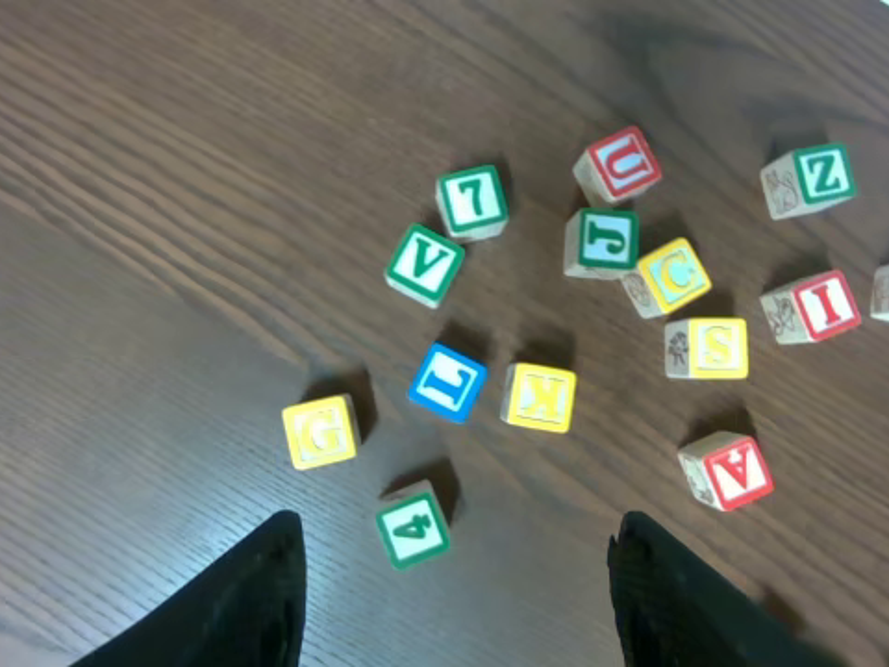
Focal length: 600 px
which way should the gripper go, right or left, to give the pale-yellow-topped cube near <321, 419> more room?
right
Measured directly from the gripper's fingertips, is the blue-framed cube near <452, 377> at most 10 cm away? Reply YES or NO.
NO
